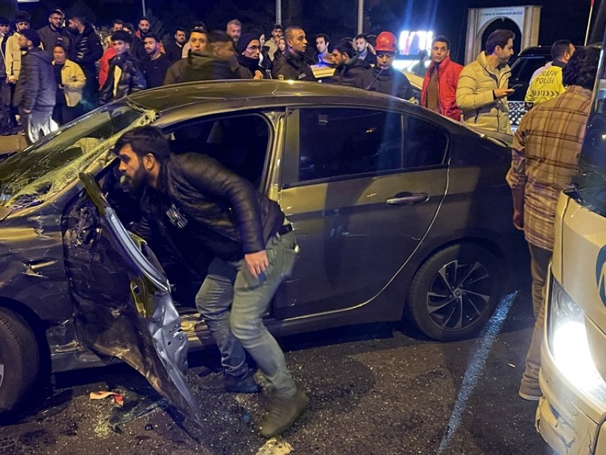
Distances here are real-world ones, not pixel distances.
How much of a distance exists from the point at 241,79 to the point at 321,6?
16872 millimetres

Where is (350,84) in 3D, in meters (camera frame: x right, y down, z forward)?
(0.50, -1.51, 6.62)

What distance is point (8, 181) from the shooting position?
332 centimetres

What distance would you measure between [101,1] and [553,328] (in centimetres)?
1954

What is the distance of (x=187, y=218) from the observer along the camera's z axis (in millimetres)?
2887

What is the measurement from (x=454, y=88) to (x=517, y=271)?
114 inches

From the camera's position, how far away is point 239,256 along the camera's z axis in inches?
115

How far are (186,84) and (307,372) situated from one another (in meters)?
1.90

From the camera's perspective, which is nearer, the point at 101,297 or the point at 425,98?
the point at 101,297

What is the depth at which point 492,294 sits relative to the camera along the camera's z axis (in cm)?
395

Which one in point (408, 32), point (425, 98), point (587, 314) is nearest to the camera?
point (587, 314)

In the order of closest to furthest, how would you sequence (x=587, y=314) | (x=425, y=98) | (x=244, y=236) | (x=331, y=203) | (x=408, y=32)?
(x=587, y=314), (x=244, y=236), (x=331, y=203), (x=425, y=98), (x=408, y=32)

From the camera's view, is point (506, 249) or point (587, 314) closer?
point (587, 314)

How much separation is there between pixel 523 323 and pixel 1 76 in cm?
842

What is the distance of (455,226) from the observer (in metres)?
3.70

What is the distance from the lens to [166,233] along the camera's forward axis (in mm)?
3044

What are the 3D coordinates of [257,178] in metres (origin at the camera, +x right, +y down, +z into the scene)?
(-0.25, -0.27, 3.50)

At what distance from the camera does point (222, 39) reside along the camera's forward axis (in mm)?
5209

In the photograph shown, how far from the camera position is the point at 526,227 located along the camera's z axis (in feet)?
10.7

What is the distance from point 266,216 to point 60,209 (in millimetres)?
983

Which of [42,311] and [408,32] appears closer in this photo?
[42,311]

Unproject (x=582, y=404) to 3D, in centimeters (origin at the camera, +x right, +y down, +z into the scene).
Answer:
(94, 59, 209)

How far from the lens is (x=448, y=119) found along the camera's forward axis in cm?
383
